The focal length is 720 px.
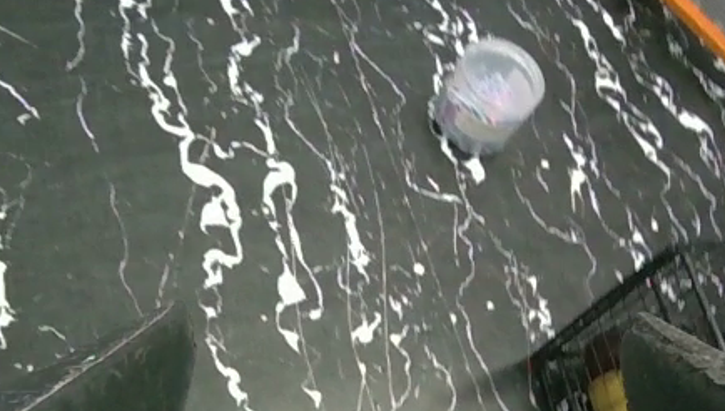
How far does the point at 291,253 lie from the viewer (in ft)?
1.379

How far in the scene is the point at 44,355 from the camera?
358 mm

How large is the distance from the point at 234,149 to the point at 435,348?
0.170 m

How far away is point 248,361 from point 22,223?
139 millimetres

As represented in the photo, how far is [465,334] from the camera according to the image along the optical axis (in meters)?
0.420

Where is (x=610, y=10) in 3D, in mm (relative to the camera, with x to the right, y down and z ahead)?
(216, -169, 620)

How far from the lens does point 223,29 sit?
496mm

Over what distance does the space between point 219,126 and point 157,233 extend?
8.3 centimetres

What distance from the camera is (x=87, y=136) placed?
0.428 m

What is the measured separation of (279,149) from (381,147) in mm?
67

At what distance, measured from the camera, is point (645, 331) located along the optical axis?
0.426 ft

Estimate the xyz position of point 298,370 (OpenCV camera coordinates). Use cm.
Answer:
(-3.4, 8.8, 38.5)

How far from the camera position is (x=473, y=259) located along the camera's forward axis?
1.477 ft

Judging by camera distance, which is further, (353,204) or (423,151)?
(423,151)

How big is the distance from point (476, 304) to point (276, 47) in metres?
0.220

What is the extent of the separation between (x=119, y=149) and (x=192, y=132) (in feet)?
0.143

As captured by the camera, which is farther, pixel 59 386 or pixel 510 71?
pixel 510 71

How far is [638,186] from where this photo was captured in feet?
1.706

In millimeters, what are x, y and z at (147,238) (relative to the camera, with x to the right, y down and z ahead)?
(-117, 18, 404)

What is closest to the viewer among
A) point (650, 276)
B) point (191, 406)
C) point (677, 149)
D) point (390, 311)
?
point (650, 276)

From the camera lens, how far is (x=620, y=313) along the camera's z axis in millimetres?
374

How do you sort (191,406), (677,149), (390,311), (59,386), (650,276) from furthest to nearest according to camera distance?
(677,149)
(390,311)
(191,406)
(650,276)
(59,386)

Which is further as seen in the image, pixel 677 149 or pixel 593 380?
pixel 677 149
